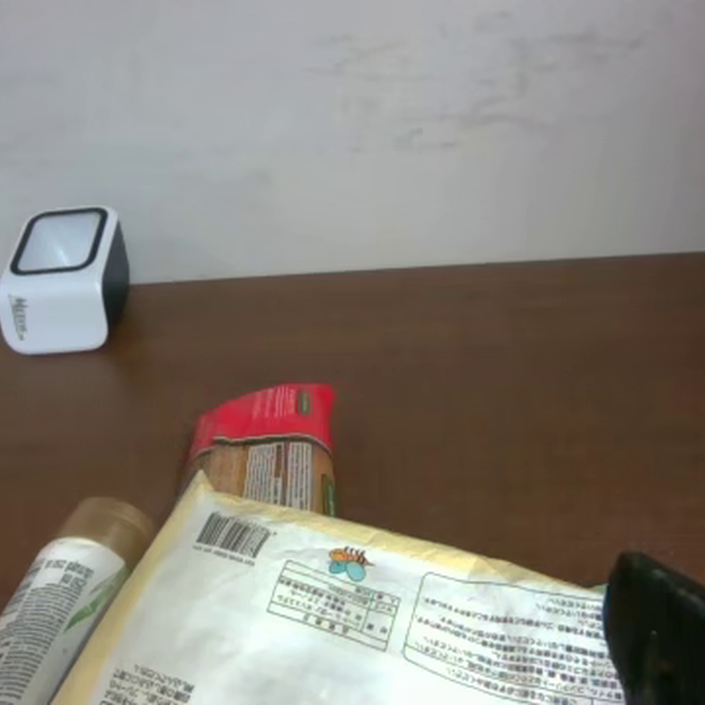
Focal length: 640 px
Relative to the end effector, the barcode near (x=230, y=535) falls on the left.
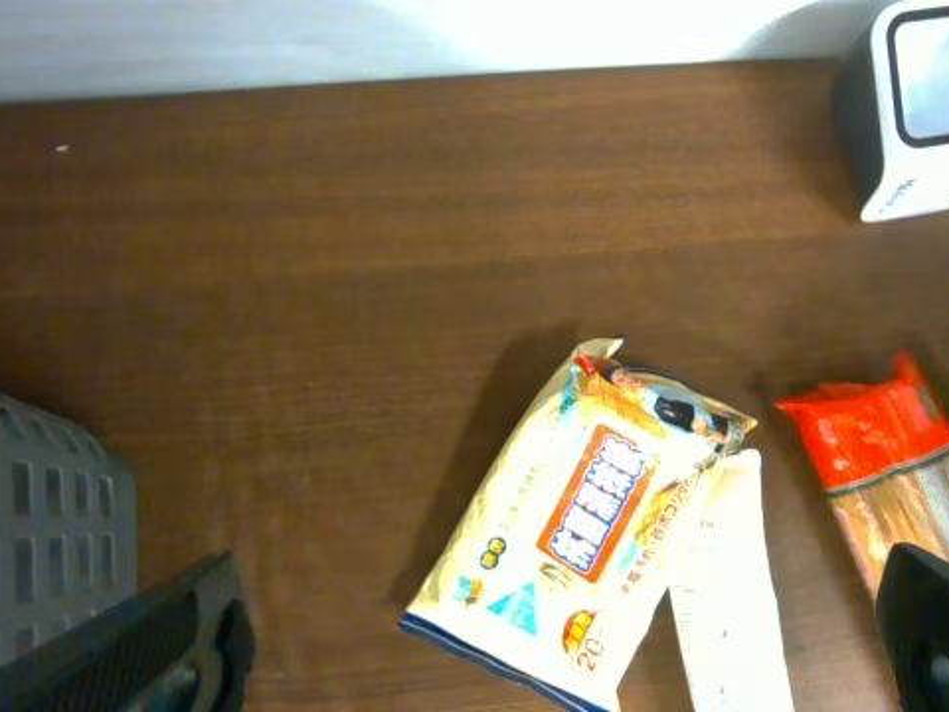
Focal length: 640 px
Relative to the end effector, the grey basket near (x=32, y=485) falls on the left.
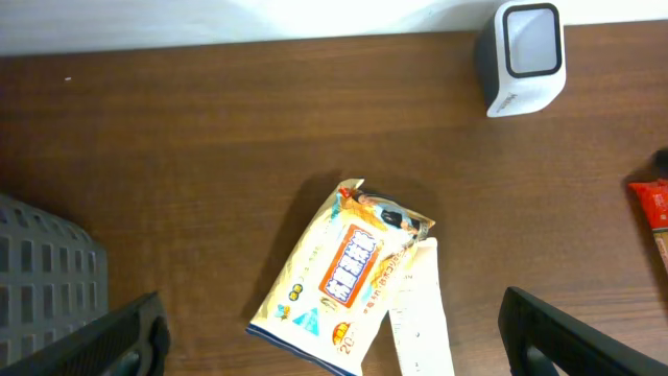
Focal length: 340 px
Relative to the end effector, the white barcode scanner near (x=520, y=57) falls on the right.
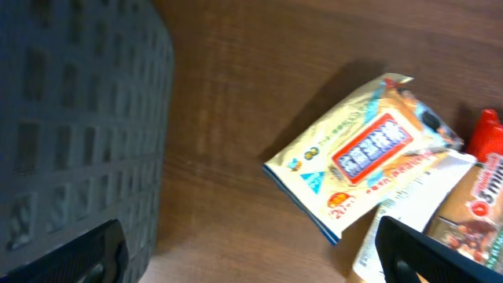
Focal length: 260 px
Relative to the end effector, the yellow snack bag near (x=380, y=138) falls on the right.
